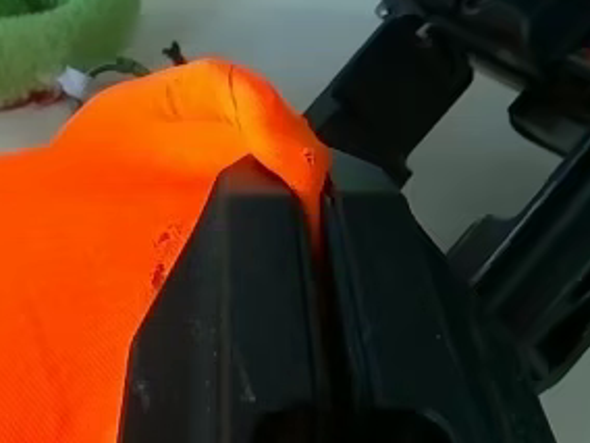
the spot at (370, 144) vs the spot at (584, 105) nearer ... spot at (584, 105)
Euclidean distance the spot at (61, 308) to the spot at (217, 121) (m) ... 0.03
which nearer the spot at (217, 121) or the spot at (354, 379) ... spot at (354, 379)
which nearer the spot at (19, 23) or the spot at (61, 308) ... spot at (61, 308)
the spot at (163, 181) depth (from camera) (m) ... 0.12
